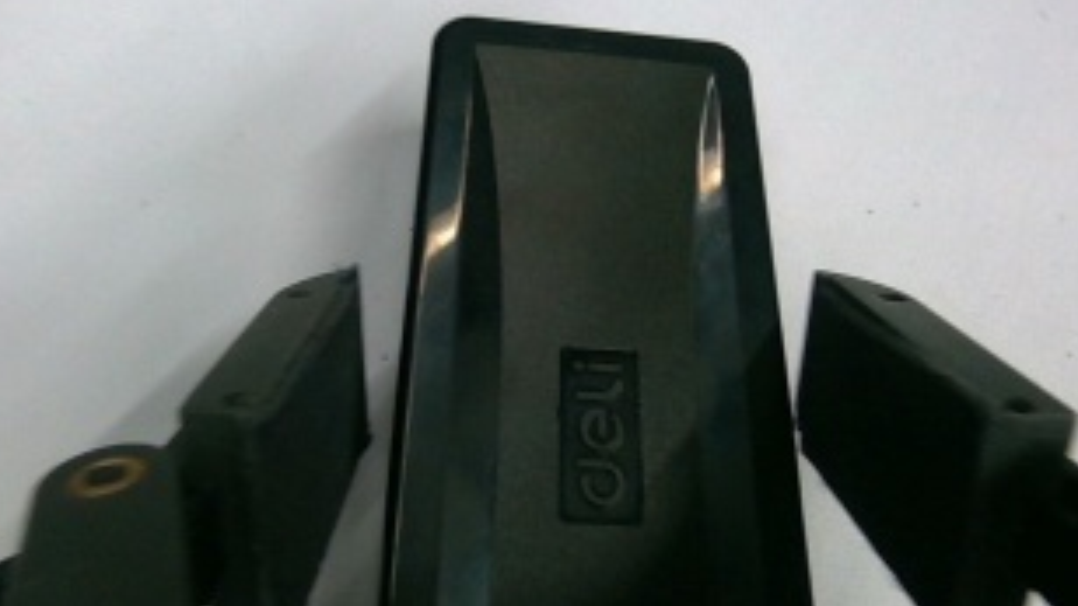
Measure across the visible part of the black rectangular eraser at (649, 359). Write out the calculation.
True span: about 4.0 cm
Opposite edges: (404, 359), (782, 359)
Apparent span = 782 - 404 = 378 px
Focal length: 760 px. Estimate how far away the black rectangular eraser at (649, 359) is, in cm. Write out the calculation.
Depth = focal length * true span / apparent span = 760 * 4.0 / 378 = 8.0 cm
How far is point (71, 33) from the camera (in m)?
0.140
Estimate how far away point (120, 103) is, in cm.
13.6
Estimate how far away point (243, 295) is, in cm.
12.4
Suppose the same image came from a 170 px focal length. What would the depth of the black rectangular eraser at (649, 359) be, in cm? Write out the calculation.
Depth = focal length * true span / apparent span = 170 * 4.0 / 378 = 1.8 cm
